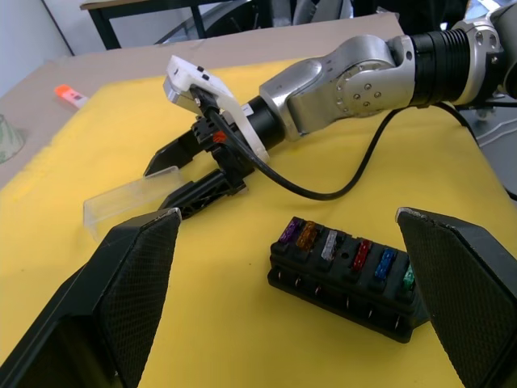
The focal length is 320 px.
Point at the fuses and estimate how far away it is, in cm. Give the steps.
Position in the image: (344, 246)
Edge pixels: (335, 312), (368, 239)
Apparent span = sqrt((368 - 335)^2 + (312 - 239)^2) = 80 px
Real span ≈ 4.7 cm
Depth = focal length * real span / apparent span = 320 * 4.7 / 80 = 18.8 cm
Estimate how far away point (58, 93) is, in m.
0.544
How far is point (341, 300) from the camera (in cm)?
18.8
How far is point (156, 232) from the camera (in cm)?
8.1
